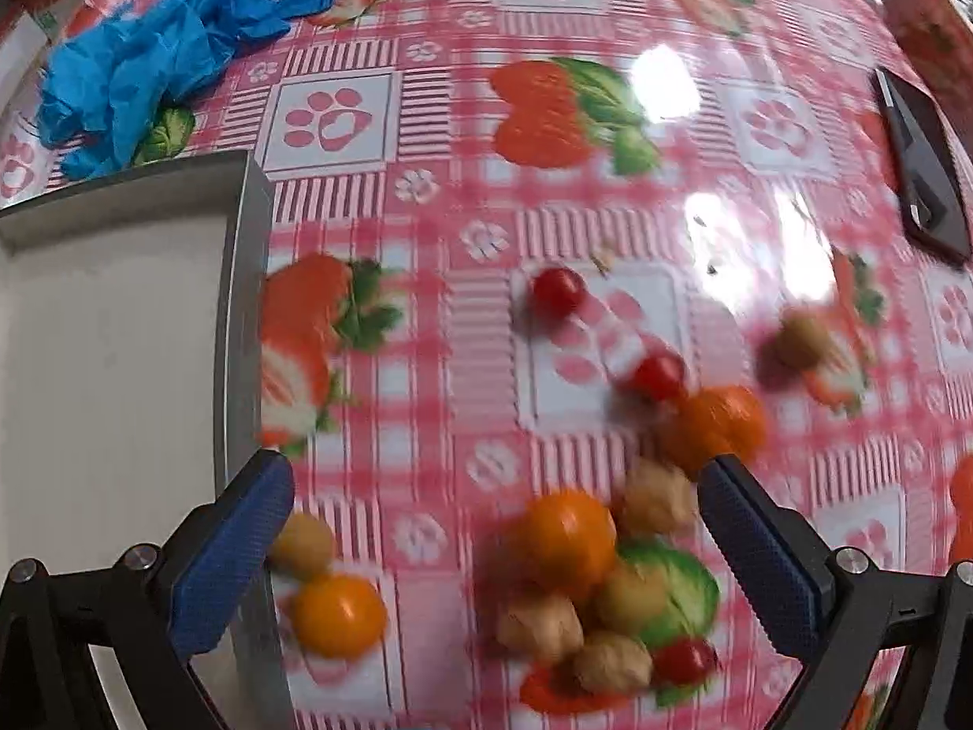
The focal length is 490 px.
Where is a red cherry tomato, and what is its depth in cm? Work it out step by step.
Position in the image: (560, 290)
Endpoints: (537, 312), (576, 273)
Size in the image = sqrt((576 - 537)^2 + (312 - 273)^2) = 55 px
Actual size ≈ 2.3 cm
Distance = focal length * actual size / size in the image = 490 * 2.3 / 55 = 20.5 cm
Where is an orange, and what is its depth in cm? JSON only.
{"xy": [337, 614], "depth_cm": 13.7}
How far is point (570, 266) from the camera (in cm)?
21.1
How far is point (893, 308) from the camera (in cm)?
21.5
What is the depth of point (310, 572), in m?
0.156
